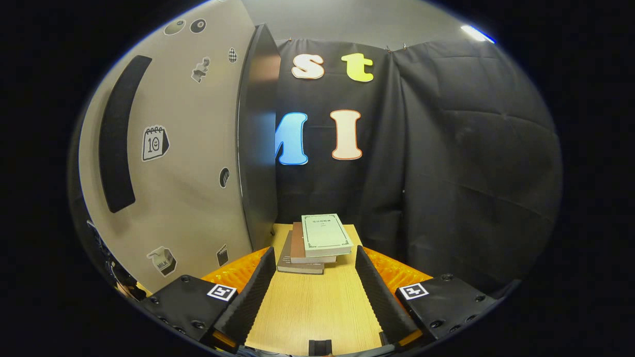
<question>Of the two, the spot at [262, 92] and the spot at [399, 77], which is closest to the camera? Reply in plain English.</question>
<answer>Closer: the spot at [262, 92]</answer>
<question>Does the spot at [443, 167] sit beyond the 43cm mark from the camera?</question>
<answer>yes</answer>
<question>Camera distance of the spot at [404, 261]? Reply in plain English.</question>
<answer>66.1cm, roughly.</answer>
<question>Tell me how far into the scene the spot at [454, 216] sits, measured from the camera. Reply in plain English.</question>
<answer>Looks like 49.0cm.</answer>
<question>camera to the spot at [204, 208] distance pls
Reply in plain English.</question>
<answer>I'd estimate 22.1cm.</answer>
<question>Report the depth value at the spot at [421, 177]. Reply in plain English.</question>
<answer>I'd estimate 64.1cm.</answer>
